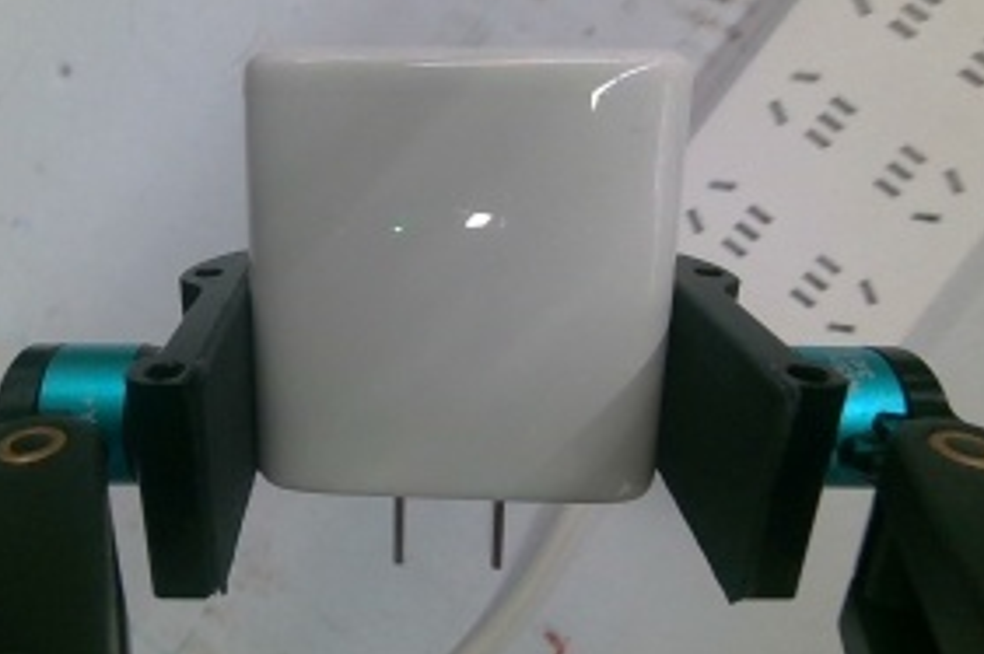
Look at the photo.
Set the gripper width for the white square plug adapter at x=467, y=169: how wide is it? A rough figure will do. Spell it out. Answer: Five centimetres
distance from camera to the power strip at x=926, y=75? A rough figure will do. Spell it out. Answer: Twenty-three centimetres
